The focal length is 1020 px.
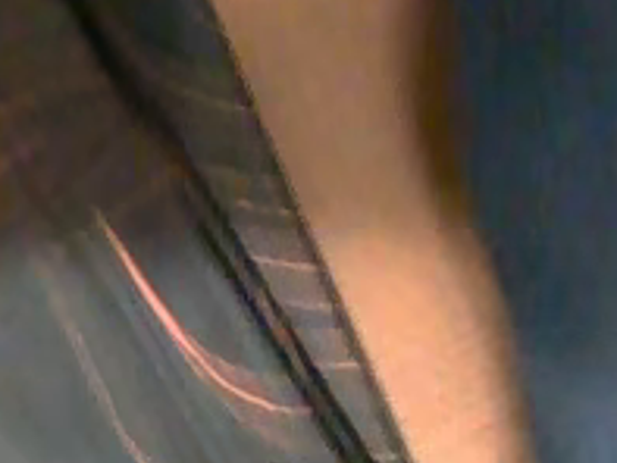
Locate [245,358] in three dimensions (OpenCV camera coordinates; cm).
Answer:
(-1.1, 2.1, 17.0)

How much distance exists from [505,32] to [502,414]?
61 mm

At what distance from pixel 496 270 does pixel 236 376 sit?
0.141 feet

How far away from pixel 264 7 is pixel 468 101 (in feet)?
0.112

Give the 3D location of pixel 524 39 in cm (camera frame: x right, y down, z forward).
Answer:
(2.9, -2.8, 15.8)

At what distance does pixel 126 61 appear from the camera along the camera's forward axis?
16.3 centimetres

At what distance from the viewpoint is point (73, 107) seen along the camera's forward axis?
16.2 centimetres

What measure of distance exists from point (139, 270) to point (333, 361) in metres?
0.034

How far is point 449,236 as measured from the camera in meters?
0.174

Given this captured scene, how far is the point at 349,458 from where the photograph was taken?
0.174 meters

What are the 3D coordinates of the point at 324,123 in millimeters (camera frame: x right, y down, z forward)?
(2, -17, 169)

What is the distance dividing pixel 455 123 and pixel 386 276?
26 mm

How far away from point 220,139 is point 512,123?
4.3 cm

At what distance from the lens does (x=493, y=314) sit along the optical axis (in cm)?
17.5

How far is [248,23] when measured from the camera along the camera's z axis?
0.166 m

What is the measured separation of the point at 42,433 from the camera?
6.49 inches

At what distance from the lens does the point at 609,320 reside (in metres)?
0.155

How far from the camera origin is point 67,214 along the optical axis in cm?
16.3
